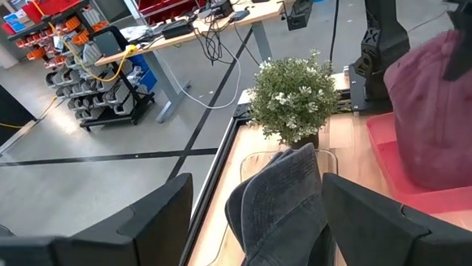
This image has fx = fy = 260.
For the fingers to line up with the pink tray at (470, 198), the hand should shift 32.9 cm to the right.
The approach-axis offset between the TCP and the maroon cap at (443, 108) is 24.9 cm.
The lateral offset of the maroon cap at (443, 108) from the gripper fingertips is 26.9 cm to the right.
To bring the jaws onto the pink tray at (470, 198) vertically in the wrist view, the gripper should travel 15.1 cm down.
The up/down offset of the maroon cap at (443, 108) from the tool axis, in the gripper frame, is 2.4 cm down.
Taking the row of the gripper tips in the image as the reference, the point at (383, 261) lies below it.
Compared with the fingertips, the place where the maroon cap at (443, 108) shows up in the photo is higher.
